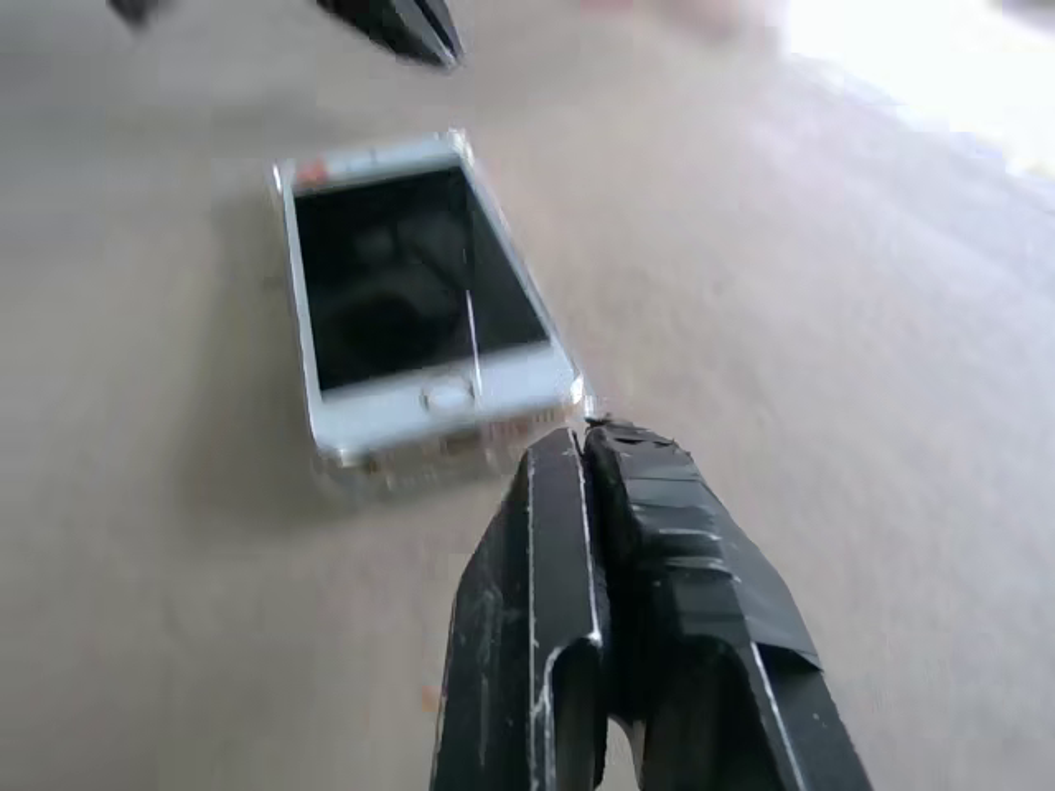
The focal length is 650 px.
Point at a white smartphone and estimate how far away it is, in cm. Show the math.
Position in the image: (437, 363)
Edges: (299, 332), (534, 289)
Size in pixels = √((534 - 299)² + (332 - 289)²) = 239 px
Actual size ≈ 5.7 cm
Distance from the camera = focal length × actual size / size in pixels = 650 × 5.7 / 239 = 15.5 cm
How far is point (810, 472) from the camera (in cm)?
13.6
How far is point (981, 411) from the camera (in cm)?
14.5
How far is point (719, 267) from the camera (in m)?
0.177
